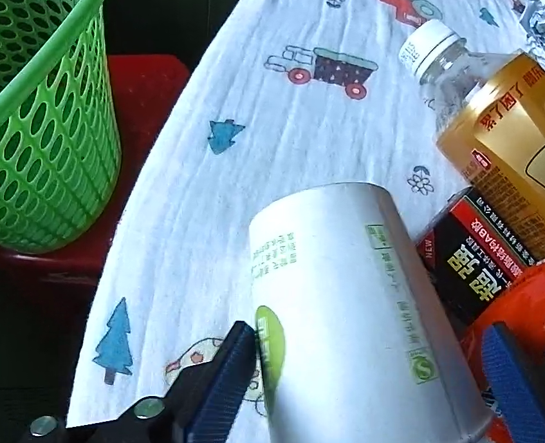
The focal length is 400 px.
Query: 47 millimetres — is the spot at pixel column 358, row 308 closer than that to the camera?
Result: no
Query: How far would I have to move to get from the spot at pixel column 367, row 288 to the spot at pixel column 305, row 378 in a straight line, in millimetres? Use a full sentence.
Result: Going straight from the spot at pixel column 367, row 288 to the spot at pixel column 305, row 378 covers 29 millimetres.
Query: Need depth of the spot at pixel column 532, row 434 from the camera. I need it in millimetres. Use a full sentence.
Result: The camera sees the spot at pixel column 532, row 434 at a depth of 64 millimetres.
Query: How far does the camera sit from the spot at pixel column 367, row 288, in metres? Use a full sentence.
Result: The estimated depth of the spot at pixel column 367, row 288 from the camera is 0.102 metres.
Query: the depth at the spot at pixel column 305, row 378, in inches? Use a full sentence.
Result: In camera coordinates, the spot at pixel column 305, row 378 has a depth of 3.8 inches.
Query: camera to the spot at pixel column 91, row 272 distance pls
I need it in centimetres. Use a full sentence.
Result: The spot at pixel column 91, row 272 has a depth from the camera of 39.0 centimetres.
